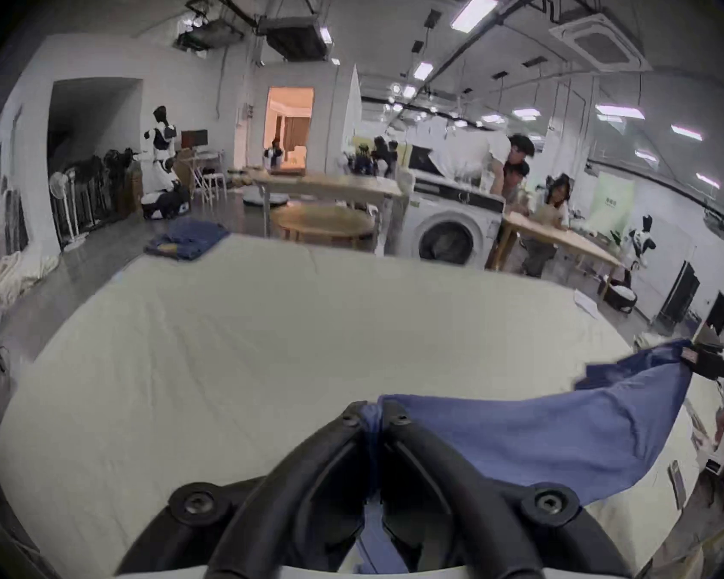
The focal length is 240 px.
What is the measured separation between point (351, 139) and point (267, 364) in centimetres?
735.5

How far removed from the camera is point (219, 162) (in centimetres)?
436.4

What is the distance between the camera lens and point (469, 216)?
1.260m

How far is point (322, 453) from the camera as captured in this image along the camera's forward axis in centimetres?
7.2

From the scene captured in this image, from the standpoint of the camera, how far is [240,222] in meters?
2.649

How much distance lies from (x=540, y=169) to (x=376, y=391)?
727.6 cm

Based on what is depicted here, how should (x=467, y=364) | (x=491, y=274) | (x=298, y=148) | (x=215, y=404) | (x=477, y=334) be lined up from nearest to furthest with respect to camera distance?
(x=215, y=404) → (x=467, y=364) → (x=477, y=334) → (x=491, y=274) → (x=298, y=148)

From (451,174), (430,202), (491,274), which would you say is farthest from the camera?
(451,174)

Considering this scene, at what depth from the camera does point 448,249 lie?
142.8 cm

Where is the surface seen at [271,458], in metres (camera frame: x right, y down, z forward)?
(-0.124, 0.226, 0.263)

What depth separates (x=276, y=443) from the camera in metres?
0.283

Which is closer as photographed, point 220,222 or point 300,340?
point 300,340

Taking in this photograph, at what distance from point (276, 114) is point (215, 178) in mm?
2952

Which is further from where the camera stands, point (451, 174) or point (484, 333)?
point (451, 174)

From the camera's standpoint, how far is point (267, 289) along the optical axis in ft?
1.942

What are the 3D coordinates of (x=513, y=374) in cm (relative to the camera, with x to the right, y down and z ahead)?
(33.8, 18.8, 45.6)

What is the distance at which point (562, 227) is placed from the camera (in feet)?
5.757

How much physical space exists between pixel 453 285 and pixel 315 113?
19.256ft

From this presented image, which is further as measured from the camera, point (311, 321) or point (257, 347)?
point (311, 321)

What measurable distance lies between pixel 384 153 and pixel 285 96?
2978mm

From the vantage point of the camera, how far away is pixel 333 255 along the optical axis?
0.840 meters

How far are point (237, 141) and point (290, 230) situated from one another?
4.871 meters

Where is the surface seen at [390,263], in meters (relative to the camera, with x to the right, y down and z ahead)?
(0.101, -0.093, 0.856)
